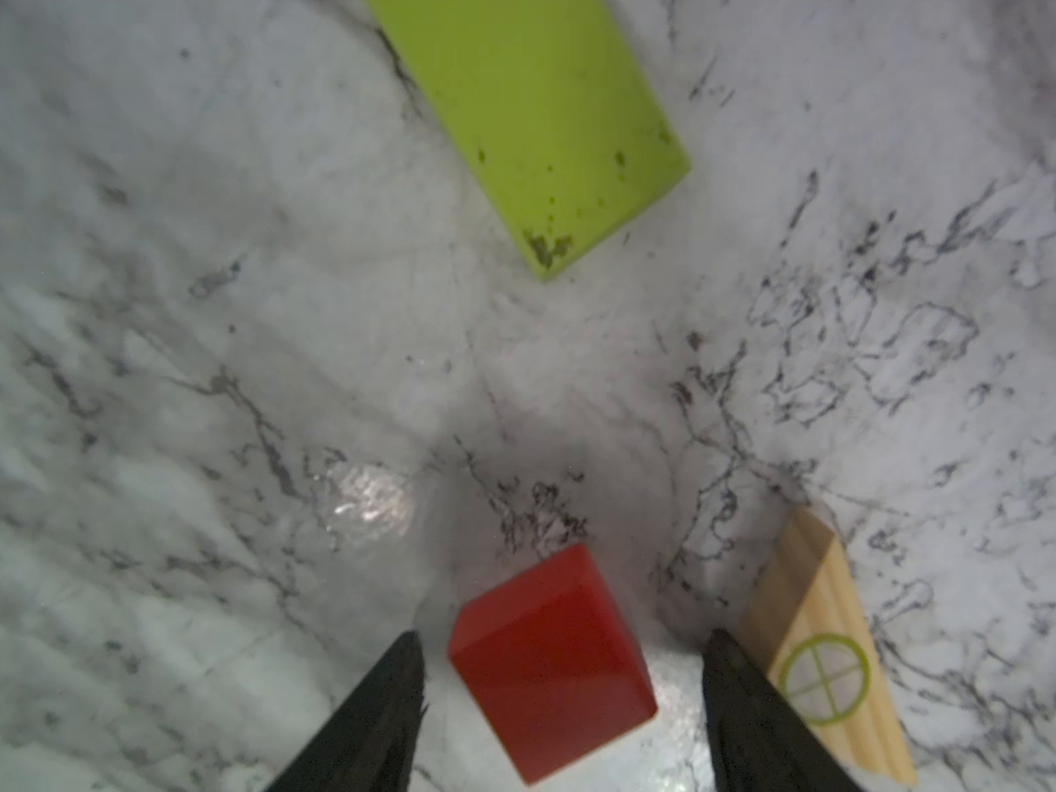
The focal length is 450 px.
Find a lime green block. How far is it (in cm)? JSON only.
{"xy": [514, 52], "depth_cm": 6.9}
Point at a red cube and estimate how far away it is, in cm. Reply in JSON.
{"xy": [545, 655], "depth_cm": 8.3}
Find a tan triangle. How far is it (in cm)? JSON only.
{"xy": [807, 610], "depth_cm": 8.4}
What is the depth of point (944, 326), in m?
0.093
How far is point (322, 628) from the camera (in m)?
0.096
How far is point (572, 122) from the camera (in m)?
0.071
